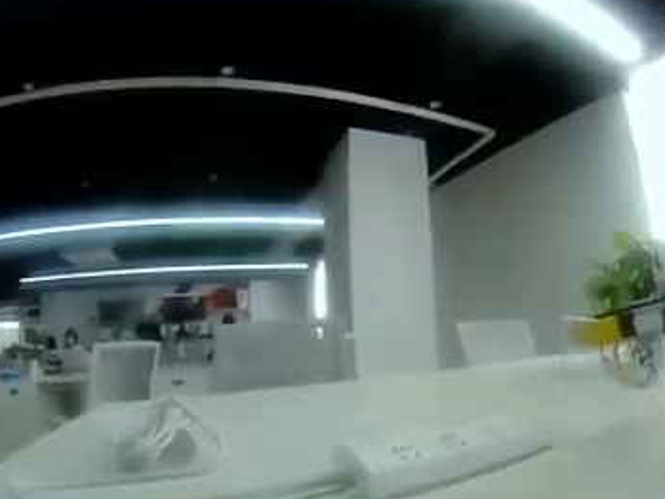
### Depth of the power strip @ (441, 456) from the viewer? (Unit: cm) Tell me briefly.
From where the picture was taken, the power strip @ (441, 456) is about 28.3 cm away.

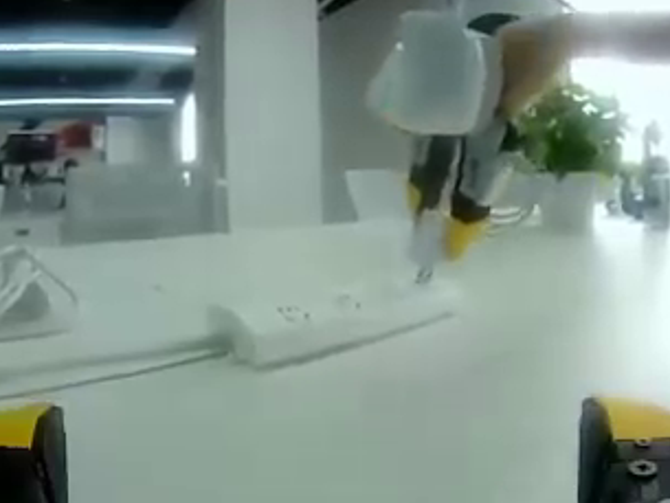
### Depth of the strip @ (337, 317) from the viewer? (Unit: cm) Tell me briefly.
From where the picture was taken, the strip @ (337, 317) is about 34.0 cm away.

